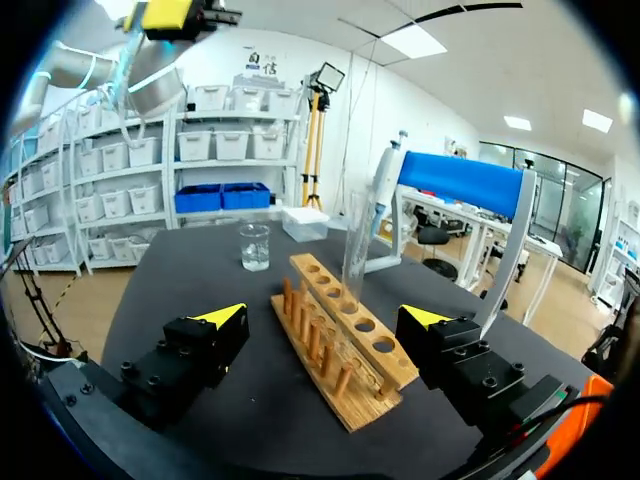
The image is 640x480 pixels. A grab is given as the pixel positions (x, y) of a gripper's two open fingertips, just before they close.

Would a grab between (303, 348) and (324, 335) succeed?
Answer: Yes

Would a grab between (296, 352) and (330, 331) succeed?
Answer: Yes

